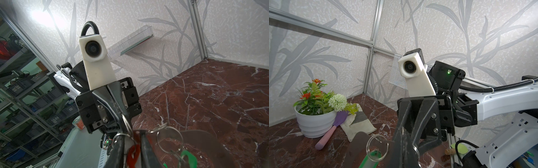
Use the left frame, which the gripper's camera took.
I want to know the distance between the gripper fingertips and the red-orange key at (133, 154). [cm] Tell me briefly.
The fingertips are 1.3 cm from the red-orange key at (133, 154).
